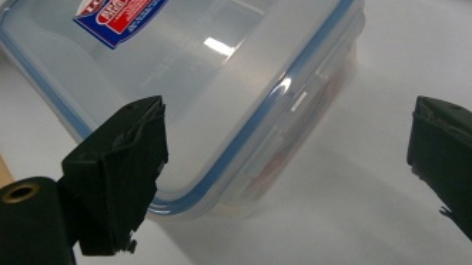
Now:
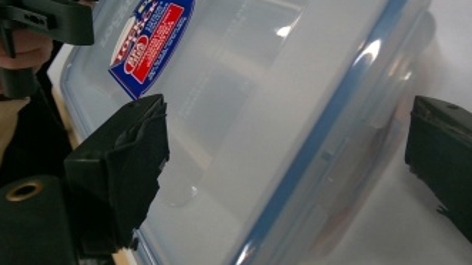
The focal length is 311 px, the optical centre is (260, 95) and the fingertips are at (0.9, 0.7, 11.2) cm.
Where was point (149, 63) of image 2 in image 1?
[128, 17]
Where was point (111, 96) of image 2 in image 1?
[77, 43]
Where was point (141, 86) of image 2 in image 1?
[119, 36]
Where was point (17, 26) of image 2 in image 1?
out of view
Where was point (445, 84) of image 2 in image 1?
[355, 78]
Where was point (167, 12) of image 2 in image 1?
out of view
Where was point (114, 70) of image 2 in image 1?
[82, 20]
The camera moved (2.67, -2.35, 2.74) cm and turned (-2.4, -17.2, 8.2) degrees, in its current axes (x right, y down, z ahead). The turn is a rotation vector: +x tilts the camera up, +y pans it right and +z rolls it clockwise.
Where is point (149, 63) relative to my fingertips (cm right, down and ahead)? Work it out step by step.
Same point in image 1: (128, 17)
Lens distortion: small
With the camera's turn undone = (128, 17) rotated by (2.4, 17.2, -8.2) degrees = (218, 22)
Shift in x = 218 - 149 = 69 px
Pixels from centre = 218 - 260 = -42 px
Depth = (focal length × move right - pixels from centre × move ahead) / shift = (311 × 2.67 - (-42) × 2.74) / 69 = (830.37 - (-115.08)) / 69 = 945.45 / 69 = 13.7 cm
Right of the camera = (x - centre x) × depth / focal length = (149 - 260) × 13.7 / 311 = -4.9 cm
Down from the camera = (y - centre y) × depth / focal length = (63 - 95) × 13.7 / 311 = -1.4 cm
Offset = (right, down, depth) - fingertips = (-4.9, -1.4, 13.7) - (0.9, 0.7, 11.2) = (-5.8, -2.1, 2.5) cm
Between the fingers? no
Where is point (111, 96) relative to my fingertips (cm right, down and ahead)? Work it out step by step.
Same point in image 1: (77, 43)
Lens distortion: small
With the camera's turn undone = (77, 43) rotated by (2.4, 17.2, -8.2) degrees = (180, 54)
Shift in x = 180 - 111 = 69 px
Pixels from centre = 180 - 260 = -80 px
Depth = (focal length × move right - pixels from centre × move ahead) / shift = (311 × 2.67 - (-80) × 2.74) / 69 = (830.37 - (-219.2)) / 69 = 1049.57 / 69 = 15.2 cm
Right of the camera = (x - centre x) × depth / focal length = (111 - 260) × 15.2 / 311 = -7.3 cm
Down from the camera = (y - centre y) × depth / focal length = (96 - 95) × 15.2 / 311 = 0.0 cm
Offset = (right, down, depth) - fingertips = (-7.3, 0.0, 15.2) - (0.9, 0.7, 11.2) = (-8.2, -0.7, 4.0) cm
Between the fingers? no
